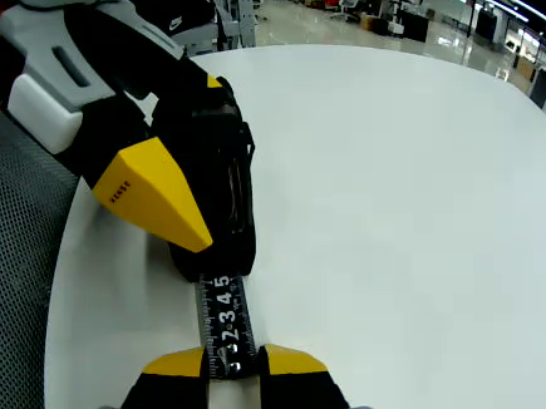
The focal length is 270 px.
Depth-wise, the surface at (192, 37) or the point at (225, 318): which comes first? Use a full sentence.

Of the surface at (192, 37) and the point at (225, 318), the lower depth value goes to the point at (225, 318).

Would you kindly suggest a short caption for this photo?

Gripper pulling out a measuring tape

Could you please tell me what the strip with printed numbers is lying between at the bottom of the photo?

Two black and yellow gripper fingertips

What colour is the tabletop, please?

White

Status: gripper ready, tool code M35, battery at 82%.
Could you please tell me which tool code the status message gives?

M35

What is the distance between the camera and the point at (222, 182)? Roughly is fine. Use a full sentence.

The camera sees the point at (222, 182) at a depth of 11 cm.

